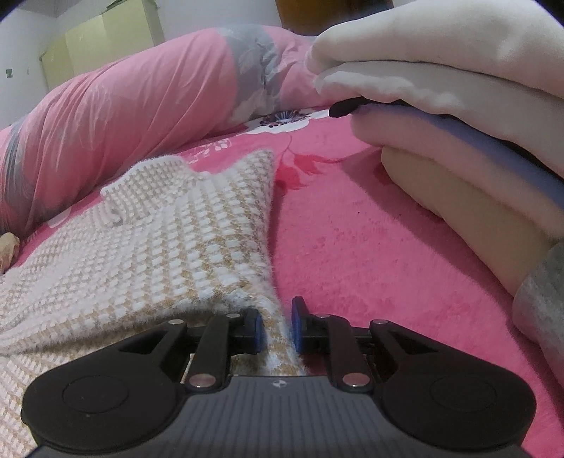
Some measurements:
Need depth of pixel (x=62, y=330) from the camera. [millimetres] Pixel (x=62, y=330) sits about 120 millimetres away.
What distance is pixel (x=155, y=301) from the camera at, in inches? Looks like 5.2 inches.
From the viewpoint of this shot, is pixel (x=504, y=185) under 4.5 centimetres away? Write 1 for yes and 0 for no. 0
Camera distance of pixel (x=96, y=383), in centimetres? Close to 4.8 centimetres.
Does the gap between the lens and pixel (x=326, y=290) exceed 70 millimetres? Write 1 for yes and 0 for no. 1
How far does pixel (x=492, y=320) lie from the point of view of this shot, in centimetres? Estimated at 11.0 centimetres.
